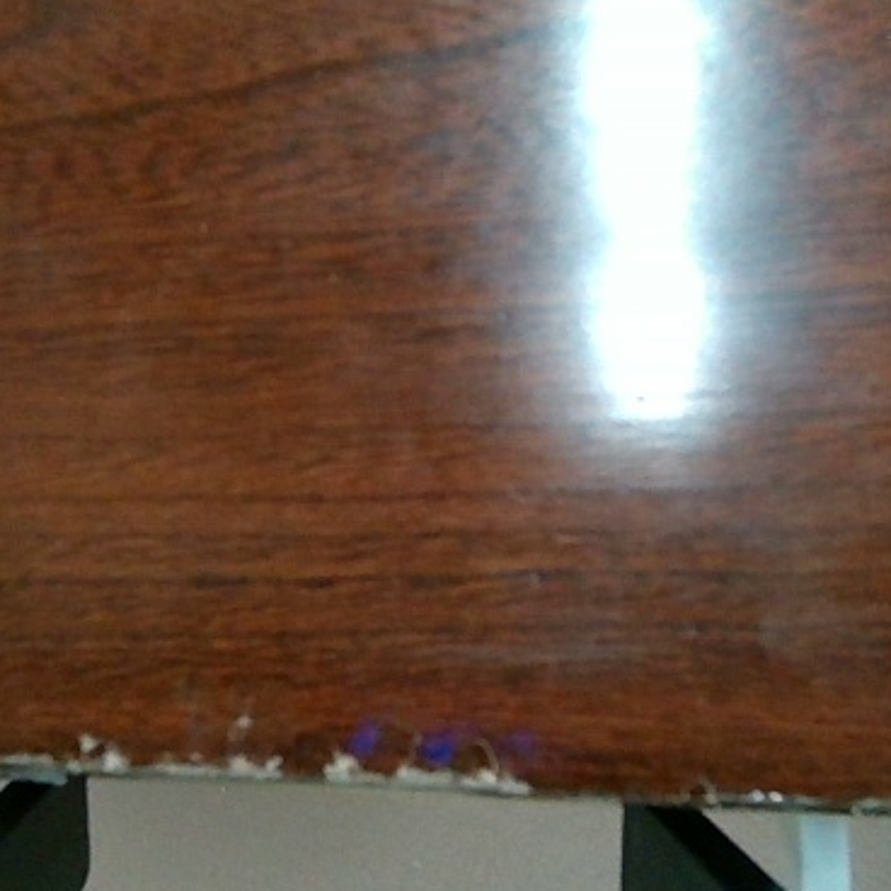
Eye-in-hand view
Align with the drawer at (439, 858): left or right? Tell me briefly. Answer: From what I can see, right.
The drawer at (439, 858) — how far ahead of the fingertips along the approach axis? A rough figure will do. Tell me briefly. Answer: It's 5 inches.
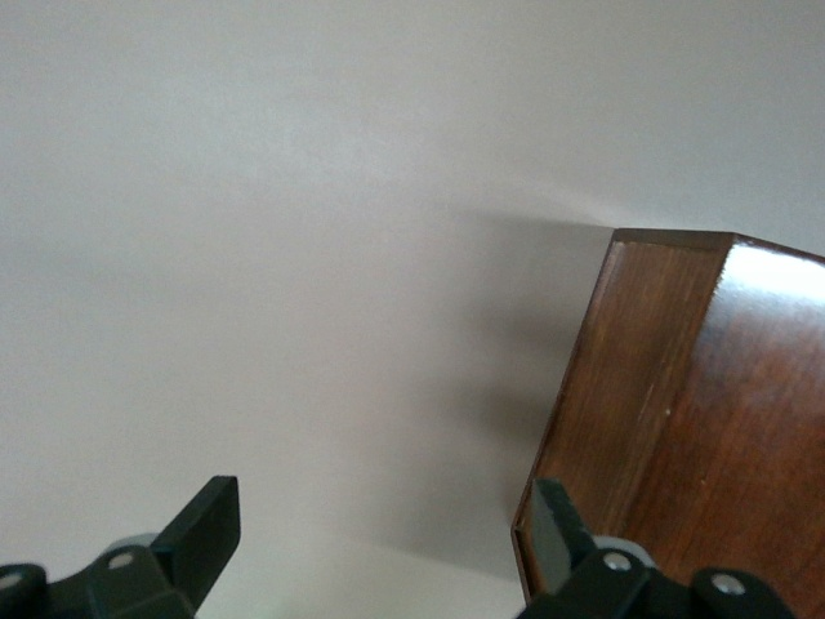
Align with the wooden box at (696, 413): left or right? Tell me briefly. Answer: From what I can see, right.
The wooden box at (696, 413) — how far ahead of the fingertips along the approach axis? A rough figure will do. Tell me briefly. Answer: It's 6 inches.
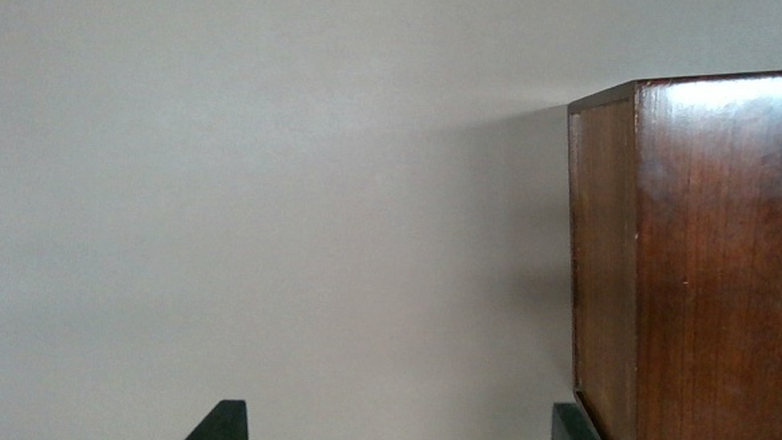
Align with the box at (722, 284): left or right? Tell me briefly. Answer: From what I can see, right.
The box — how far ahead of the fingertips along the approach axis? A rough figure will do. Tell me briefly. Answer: It's 9 inches.
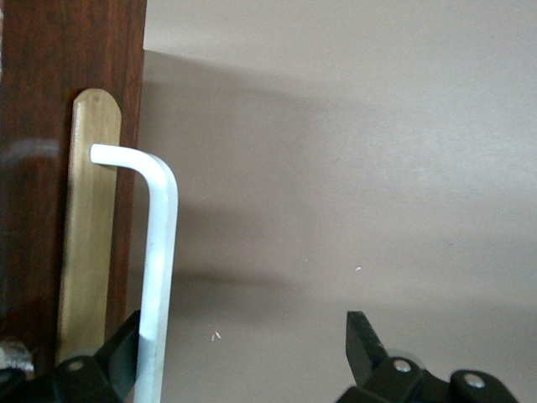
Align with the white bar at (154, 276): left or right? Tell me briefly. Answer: From what I can see, left.
